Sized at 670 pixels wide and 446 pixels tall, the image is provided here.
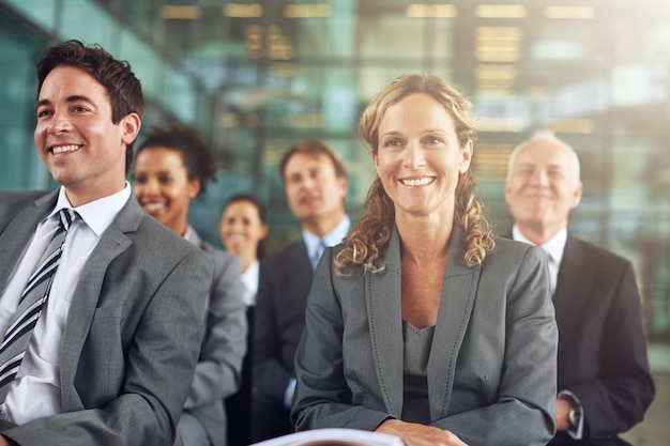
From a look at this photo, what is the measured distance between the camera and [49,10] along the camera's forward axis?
628 cm

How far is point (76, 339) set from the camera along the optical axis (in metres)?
1.94

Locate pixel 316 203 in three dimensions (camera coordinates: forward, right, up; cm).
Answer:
(395, -10, 10)

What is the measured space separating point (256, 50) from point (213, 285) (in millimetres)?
5634

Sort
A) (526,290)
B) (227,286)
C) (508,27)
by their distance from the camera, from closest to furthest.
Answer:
1. (526,290)
2. (227,286)
3. (508,27)

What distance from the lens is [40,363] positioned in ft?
6.46

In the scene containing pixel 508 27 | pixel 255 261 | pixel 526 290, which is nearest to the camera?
pixel 526 290

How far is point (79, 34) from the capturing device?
6.53 metres

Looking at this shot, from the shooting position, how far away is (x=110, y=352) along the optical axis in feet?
6.46

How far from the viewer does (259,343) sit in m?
3.41

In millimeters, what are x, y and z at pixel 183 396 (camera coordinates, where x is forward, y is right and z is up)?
(2074, -411, -471)

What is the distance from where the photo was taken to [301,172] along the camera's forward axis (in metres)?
4.01

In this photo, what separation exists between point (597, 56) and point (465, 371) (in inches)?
261

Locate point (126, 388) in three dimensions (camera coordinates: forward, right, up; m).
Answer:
(1.97, -0.54, -0.43)

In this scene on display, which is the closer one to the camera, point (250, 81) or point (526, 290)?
point (526, 290)

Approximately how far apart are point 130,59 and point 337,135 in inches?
87.1

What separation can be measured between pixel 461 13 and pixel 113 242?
6.09 m

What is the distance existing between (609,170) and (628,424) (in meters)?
5.74

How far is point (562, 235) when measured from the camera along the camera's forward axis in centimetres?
258

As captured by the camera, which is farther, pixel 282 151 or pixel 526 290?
pixel 282 151

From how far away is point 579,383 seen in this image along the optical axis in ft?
7.75

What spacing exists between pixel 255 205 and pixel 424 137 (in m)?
3.69

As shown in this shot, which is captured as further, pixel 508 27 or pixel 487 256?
pixel 508 27
